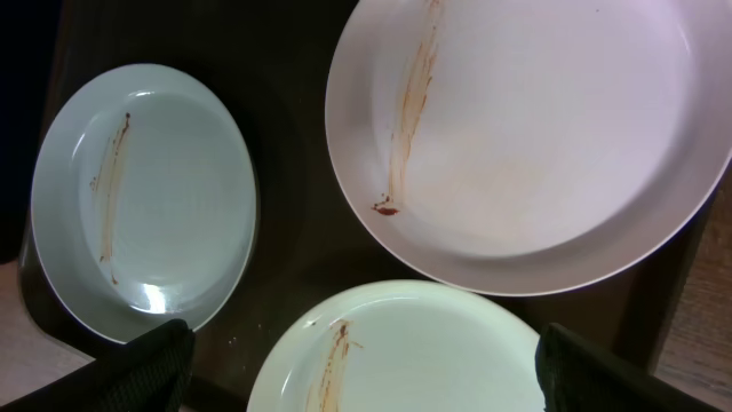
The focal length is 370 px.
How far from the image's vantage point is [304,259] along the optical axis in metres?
0.24

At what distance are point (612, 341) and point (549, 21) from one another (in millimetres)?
172

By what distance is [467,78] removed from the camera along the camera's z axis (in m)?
0.21

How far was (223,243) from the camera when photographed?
25.2 cm

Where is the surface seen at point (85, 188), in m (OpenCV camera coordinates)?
(-0.215, -0.013, 0.285)

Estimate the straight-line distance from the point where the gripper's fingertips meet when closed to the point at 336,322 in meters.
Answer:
0.13

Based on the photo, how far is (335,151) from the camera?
211 millimetres

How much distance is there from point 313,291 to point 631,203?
0.18 m

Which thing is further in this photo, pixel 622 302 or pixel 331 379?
pixel 331 379

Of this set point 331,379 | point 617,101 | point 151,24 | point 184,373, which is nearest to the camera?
point 184,373

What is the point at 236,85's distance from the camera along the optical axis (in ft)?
0.83

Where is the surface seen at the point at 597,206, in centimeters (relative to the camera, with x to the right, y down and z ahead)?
(12.4, 0.1, 19.4)

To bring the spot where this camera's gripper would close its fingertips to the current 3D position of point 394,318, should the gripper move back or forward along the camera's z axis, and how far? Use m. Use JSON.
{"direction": "forward", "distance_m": 0.127}

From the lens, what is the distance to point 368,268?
0.743ft

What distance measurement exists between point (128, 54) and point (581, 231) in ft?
1.08

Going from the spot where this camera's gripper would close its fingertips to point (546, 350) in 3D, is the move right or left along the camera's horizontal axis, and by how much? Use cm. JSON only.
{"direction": "right", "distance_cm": 4.5}

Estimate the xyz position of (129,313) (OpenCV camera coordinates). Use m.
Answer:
(-0.170, 0.079, 0.269)

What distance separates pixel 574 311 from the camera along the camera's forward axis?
197 millimetres

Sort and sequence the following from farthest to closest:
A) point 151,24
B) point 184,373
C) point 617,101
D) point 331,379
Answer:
point 151,24 → point 331,379 → point 617,101 → point 184,373

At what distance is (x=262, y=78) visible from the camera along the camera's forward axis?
0.812 ft

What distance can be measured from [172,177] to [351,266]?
14.6cm

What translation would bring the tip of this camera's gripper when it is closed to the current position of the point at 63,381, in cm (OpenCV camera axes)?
(-5.1, -0.4, -3.2)

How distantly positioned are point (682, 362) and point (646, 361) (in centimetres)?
1.5

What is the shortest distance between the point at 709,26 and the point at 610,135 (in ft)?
0.19

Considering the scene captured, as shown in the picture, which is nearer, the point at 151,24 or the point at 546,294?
the point at 546,294

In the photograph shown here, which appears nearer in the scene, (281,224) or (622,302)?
(622,302)

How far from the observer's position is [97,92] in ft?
0.87
